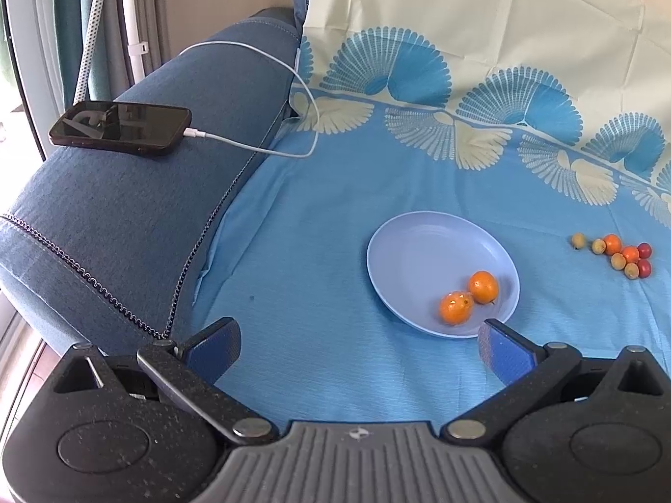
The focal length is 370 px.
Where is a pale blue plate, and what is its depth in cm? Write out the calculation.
Position in the image: (422, 256)
Edge pixels: (371, 239), (513, 310)
Size in the image = sqrt((513 - 371)^2 + (310 - 239)^2) = 159 px
Physical size: about 19.3 cm
Depth = focal length * physical size / size in the image = 370 * 19.3 / 159 = 44.9 cm
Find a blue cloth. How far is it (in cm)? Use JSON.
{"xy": [324, 351], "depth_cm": 35.4}
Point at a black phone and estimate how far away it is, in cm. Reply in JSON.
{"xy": [130, 127], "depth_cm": 30.1}
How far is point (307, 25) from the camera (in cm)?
61.8
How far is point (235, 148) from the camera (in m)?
0.44
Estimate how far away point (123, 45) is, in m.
0.65
